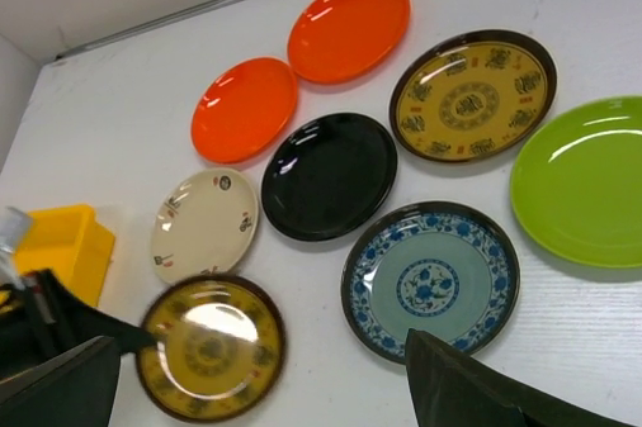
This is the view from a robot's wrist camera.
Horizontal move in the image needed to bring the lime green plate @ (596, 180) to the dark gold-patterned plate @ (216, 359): left.
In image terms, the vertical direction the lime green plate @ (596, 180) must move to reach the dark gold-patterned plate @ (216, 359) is down.
